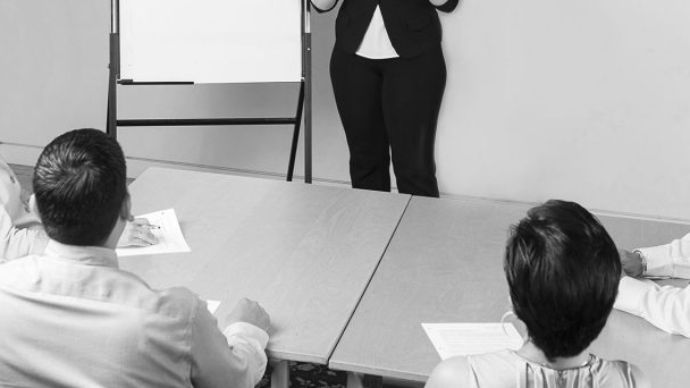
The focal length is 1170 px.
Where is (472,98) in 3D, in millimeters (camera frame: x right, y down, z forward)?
(535, -402, 4866)

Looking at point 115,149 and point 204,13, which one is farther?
point 204,13

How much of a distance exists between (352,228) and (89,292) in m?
1.13

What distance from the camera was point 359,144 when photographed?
14.6 ft

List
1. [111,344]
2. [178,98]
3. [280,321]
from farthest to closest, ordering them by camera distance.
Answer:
[178,98] > [280,321] > [111,344]

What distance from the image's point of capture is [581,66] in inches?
185

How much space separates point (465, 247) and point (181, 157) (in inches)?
98.8

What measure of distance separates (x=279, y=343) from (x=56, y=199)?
0.62 m

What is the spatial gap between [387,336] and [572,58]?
8.14 feet

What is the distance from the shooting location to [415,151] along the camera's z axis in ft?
14.4

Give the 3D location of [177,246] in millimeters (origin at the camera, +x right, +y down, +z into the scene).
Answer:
(-421, 132, 2955)

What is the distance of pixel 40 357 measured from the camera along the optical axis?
211cm

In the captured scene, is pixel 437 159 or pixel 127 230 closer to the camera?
pixel 127 230

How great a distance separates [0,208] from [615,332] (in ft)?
5.01

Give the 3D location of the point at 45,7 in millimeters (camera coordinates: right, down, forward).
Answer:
(-1319, -824, 5148)

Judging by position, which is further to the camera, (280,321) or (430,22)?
(430,22)

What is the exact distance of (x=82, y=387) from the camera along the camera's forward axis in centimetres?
210

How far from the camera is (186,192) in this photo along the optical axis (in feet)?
10.9

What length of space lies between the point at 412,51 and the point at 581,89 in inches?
34.9

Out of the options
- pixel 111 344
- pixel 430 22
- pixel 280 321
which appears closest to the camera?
pixel 111 344

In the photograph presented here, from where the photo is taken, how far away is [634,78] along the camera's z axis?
15.3 ft

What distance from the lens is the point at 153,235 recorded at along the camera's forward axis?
3.00 m

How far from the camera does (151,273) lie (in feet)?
9.17
